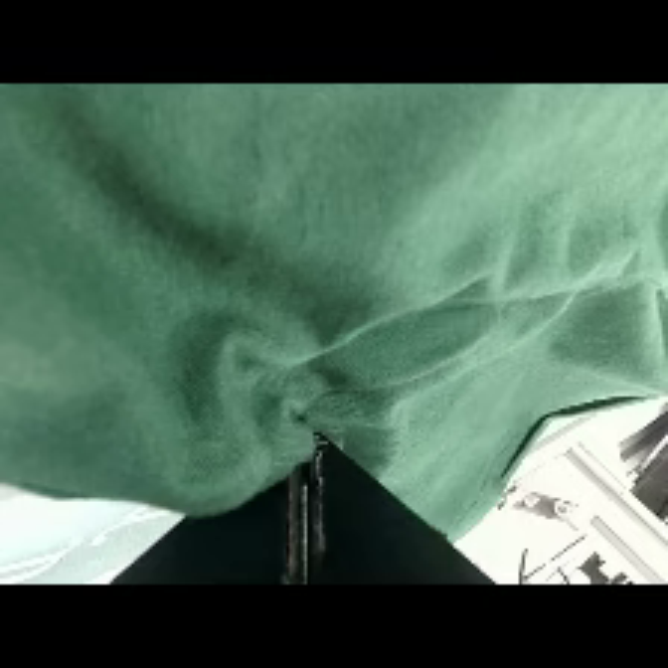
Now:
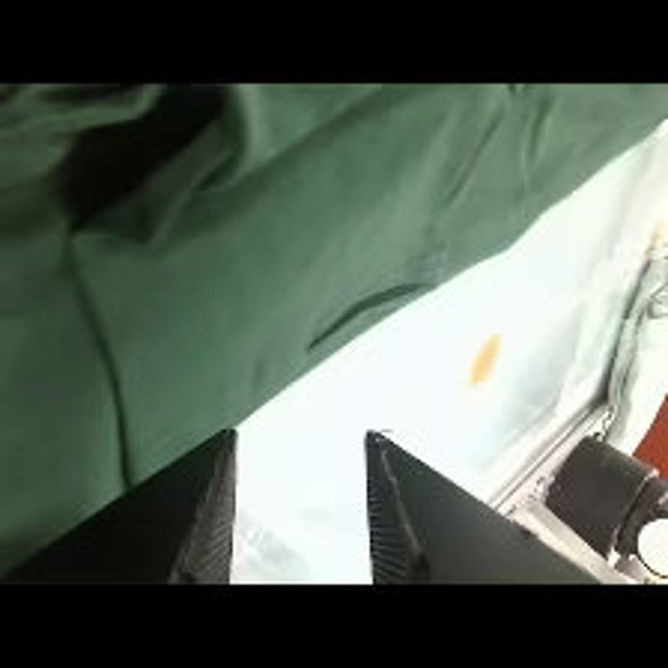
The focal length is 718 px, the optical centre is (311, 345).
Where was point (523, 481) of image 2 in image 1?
out of view
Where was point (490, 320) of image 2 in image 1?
out of view
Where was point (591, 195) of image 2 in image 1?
out of view
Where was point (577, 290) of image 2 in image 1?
out of view
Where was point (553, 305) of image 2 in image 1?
out of view
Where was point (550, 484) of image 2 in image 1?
out of view
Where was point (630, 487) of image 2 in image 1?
out of view
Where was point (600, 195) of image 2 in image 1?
out of view
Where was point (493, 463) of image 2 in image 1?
out of view
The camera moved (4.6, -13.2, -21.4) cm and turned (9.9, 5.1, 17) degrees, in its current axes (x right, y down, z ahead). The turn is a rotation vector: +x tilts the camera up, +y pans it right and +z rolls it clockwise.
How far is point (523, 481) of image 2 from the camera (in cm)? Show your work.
In image 1: out of view, so can't triangulate
Depth by eye ≈ 65.5 cm
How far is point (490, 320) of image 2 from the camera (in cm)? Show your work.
In image 1: out of view, so can't triangulate
Depth by eye ≈ 44.9 cm
